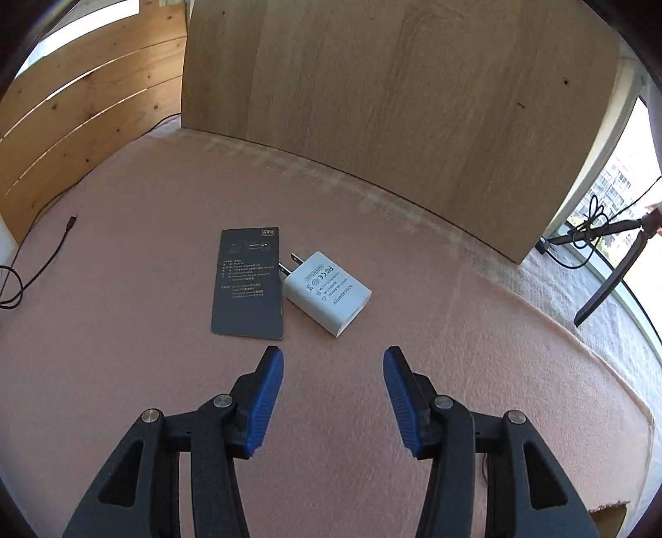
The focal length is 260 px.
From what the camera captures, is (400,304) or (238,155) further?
(238,155)

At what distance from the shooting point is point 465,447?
0.053 metres

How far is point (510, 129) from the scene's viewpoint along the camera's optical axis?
156 millimetres

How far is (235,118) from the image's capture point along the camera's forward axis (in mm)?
281

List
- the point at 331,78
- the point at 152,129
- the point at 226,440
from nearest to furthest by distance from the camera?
the point at 226,440 < the point at 331,78 < the point at 152,129

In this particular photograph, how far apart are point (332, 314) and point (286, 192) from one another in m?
0.150

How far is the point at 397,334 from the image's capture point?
17.2cm

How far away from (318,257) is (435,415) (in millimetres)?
124

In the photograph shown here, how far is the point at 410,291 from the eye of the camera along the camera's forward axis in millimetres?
193

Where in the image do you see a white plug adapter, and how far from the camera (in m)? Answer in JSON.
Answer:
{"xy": [327, 292], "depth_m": 0.157}

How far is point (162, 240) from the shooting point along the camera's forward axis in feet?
0.632

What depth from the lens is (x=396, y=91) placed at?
187mm

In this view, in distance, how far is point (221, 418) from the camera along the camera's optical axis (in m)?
0.067

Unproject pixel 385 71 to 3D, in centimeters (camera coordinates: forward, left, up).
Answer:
(17.6, -5.2, 20.7)

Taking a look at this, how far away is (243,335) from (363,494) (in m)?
0.127

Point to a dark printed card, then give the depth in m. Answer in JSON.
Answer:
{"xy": [247, 282], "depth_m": 0.179}

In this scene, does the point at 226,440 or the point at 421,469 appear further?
the point at 421,469

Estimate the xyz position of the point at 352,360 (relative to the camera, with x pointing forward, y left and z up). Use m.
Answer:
(0.159, -0.013, -0.047)

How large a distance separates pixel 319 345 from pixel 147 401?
0.410ft
